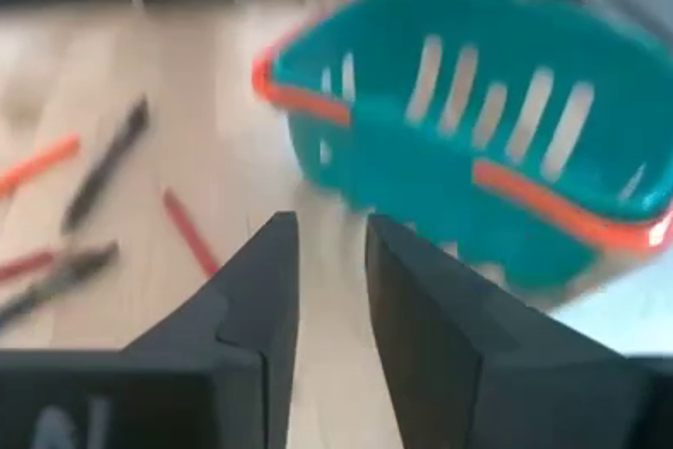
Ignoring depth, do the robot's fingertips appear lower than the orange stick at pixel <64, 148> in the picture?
yes

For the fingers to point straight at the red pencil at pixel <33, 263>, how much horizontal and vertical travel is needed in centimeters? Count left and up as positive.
16, -12

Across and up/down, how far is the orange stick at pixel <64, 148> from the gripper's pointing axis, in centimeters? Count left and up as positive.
17, -8

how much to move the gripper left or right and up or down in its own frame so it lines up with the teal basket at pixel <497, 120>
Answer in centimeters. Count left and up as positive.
-15, -6

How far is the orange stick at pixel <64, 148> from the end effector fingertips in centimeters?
35

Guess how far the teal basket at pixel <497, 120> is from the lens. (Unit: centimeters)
40

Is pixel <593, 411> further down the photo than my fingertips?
yes

